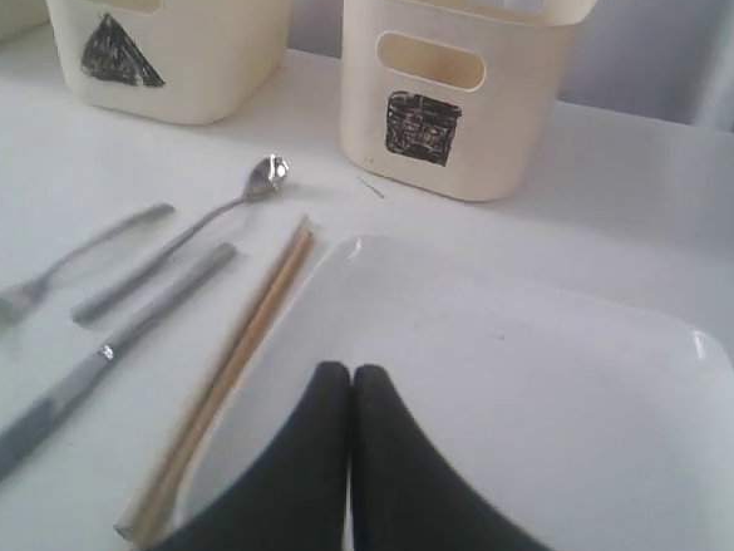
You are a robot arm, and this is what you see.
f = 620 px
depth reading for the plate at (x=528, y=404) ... 33.5 cm.
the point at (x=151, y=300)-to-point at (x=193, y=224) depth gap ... 6.5 cm.
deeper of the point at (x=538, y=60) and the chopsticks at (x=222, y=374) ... The point at (x=538, y=60).
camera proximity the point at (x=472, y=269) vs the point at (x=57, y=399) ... The point at (x=57, y=399).
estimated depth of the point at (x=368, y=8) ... 41.0 cm.
